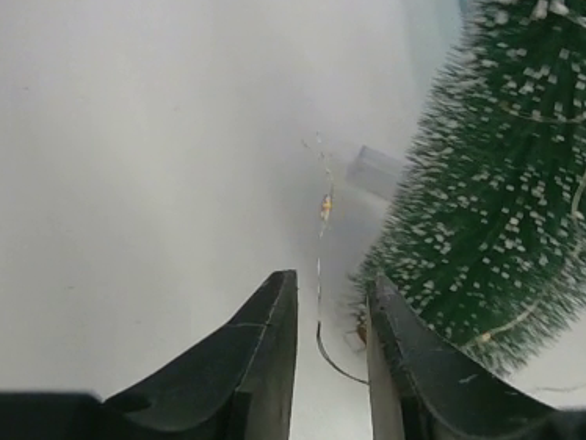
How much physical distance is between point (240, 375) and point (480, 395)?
0.032 m

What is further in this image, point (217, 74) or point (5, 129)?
point (217, 74)

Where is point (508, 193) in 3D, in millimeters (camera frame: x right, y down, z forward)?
(77, -10, 215)

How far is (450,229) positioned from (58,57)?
15.04 inches

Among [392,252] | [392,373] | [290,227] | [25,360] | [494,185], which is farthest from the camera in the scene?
[290,227]

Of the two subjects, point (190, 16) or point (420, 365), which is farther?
point (190, 16)

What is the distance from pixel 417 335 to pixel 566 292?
0.179 metres

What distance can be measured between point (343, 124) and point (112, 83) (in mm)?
196

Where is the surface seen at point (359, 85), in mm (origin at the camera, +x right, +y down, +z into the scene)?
(61, -122, 551)

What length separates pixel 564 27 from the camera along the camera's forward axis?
0.496 feet

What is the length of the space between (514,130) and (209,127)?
1.132 feet

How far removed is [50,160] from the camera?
0.470 meters

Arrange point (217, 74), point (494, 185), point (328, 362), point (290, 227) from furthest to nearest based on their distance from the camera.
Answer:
point (217, 74) → point (290, 227) → point (328, 362) → point (494, 185)

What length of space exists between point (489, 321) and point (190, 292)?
0.239m

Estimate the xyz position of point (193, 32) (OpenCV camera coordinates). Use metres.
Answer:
(-0.087, -0.164, 0.537)

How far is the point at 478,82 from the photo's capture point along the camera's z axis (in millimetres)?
195

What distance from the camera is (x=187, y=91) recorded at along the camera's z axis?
1.688 feet

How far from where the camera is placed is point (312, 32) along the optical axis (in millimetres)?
563

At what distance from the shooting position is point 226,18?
0.550 metres

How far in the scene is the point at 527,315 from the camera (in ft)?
0.891

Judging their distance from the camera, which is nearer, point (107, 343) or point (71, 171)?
point (107, 343)

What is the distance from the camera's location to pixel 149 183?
1.569 ft

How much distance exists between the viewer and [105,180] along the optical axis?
18.60 inches
